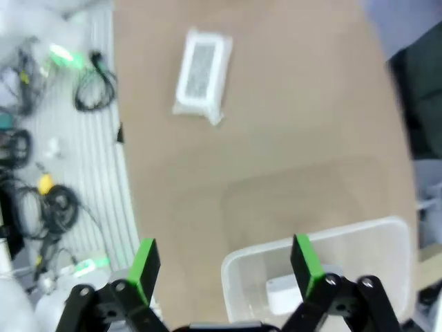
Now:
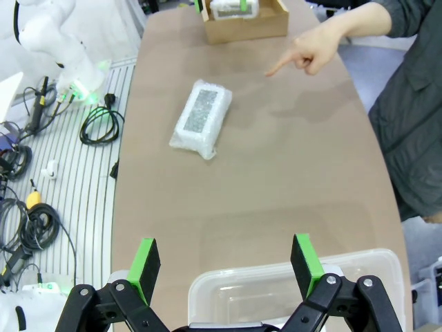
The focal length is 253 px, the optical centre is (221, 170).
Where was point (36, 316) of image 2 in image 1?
hidden
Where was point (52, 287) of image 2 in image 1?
[88, 264]
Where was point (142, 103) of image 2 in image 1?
[132, 64]
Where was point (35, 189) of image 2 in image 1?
[44, 172]
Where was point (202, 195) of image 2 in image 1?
[216, 161]
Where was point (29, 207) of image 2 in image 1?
[43, 192]
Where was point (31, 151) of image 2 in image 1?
[28, 133]
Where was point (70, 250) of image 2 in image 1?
[95, 225]
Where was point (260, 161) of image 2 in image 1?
[273, 117]
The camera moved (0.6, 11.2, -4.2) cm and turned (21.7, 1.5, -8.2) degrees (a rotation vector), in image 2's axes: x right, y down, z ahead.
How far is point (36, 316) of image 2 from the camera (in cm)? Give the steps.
Same point in image 1: hidden, so can't triangulate
Depth ≈ 45.8 cm
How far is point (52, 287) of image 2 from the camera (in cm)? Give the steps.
Same point in image 1: (88, 264)
Lens distortion: too large to triangulate
Depth ≈ 53.3 cm
